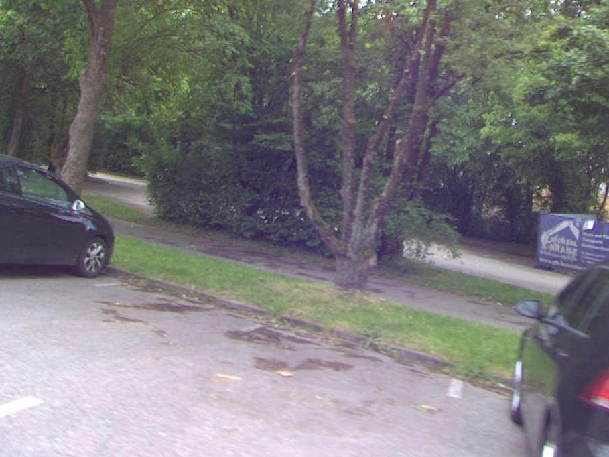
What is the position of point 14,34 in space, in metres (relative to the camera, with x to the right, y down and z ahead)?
(-8.27, -5.38, 19.62)

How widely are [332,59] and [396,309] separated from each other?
8979mm

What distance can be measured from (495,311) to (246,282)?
469cm

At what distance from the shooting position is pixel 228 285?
1021cm

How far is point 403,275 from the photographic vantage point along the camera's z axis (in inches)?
585

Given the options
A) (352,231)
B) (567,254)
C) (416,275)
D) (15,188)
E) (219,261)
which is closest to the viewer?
(15,188)

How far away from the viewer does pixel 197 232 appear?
18.6m

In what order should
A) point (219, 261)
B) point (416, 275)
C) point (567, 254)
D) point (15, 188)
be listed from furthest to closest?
point (567, 254), point (416, 275), point (219, 261), point (15, 188)

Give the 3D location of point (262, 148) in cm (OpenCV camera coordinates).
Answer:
(-104, -200, 1716)

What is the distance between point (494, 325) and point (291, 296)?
3021 millimetres

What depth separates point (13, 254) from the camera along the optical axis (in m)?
8.56

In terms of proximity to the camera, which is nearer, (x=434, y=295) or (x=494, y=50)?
(x=494, y=50)

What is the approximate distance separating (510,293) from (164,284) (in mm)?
7328

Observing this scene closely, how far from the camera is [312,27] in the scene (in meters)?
9.07

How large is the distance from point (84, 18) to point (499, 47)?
9.42m

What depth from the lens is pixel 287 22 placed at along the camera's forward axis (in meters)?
10.9

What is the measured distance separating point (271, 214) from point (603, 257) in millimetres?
11230

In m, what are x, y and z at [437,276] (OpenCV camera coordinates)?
(3.11, 1.08, 15.32)

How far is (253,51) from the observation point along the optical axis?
18469 mm

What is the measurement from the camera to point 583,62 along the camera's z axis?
33.1ft

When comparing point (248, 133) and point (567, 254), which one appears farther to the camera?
point (567, 254)

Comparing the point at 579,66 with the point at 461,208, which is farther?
the point at 461,208

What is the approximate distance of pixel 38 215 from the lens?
8.90m
